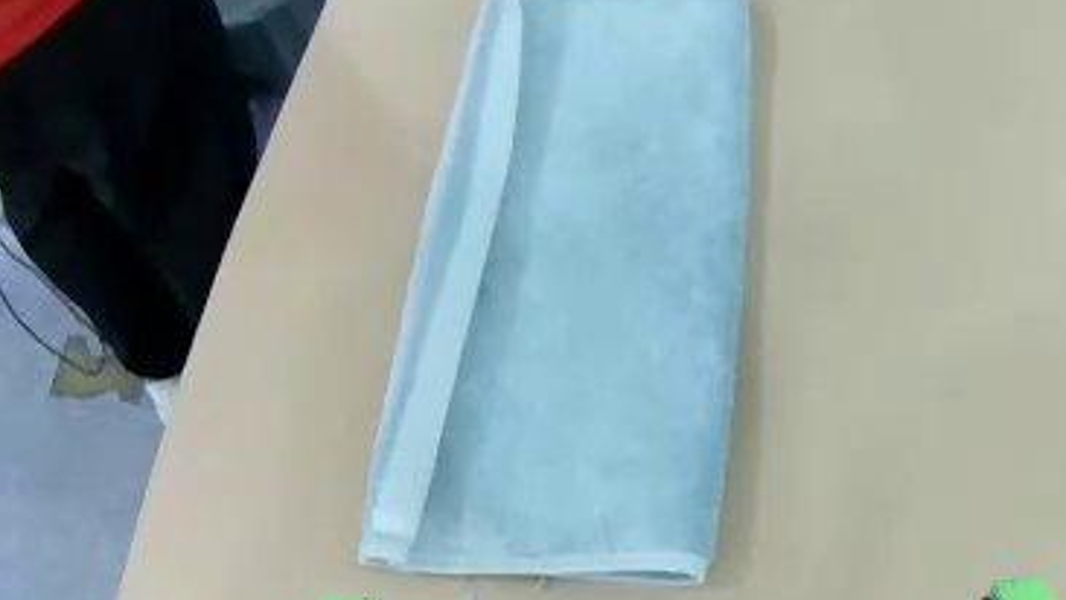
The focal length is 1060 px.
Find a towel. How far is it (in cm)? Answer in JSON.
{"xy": [554, 426], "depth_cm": 46.6}
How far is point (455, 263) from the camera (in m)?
0.502
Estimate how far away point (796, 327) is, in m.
0.480
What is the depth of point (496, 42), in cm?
57.3
